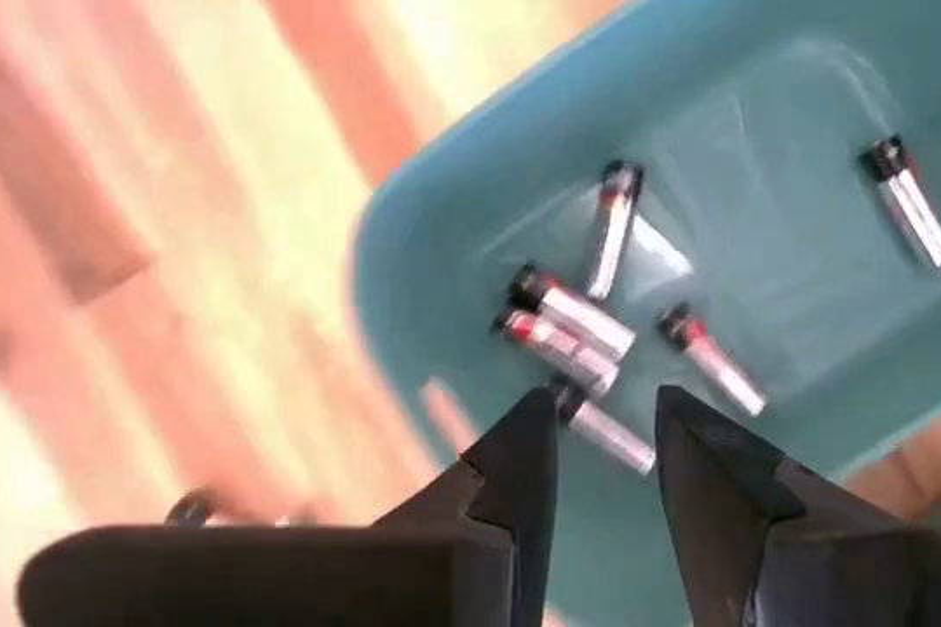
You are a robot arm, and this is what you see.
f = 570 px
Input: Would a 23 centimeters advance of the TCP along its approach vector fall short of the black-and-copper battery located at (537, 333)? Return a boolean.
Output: false
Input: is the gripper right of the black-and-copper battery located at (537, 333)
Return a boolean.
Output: true
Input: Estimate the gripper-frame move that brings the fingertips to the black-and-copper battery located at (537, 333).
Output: left by 1.5 centimeters, down by 2.2 centimeters and forward by 9.6 centimeters
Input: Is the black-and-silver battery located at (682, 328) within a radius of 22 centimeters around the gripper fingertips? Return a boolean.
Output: true
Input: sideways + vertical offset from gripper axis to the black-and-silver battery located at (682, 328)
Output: right by 3.9 centimeters and down by 2.0 centimeters
